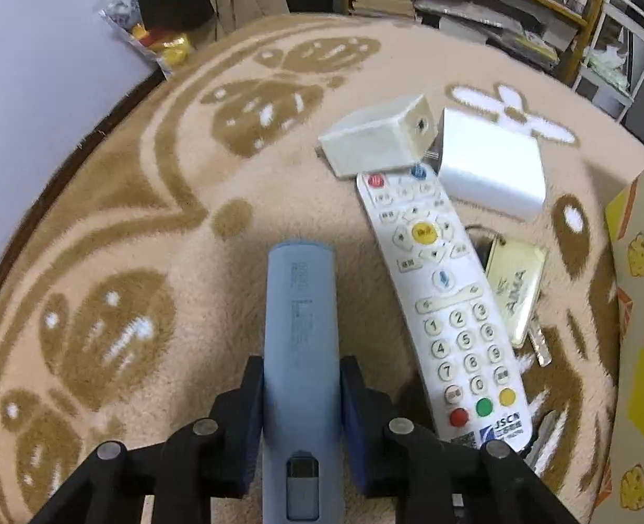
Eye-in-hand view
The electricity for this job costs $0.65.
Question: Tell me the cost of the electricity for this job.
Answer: $0.65

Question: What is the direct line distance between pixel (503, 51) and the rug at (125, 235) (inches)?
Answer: Around 41.1 inches

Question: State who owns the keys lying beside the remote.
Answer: The photo can't show who owns the keys.

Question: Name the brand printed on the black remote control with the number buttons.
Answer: The remote with number buttons is white, not black, and the brand printed on it is SCTV.

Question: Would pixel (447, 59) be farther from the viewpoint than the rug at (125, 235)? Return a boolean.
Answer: True

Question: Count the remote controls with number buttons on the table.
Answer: One

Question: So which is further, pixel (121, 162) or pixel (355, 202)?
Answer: Pixel (121, 162)

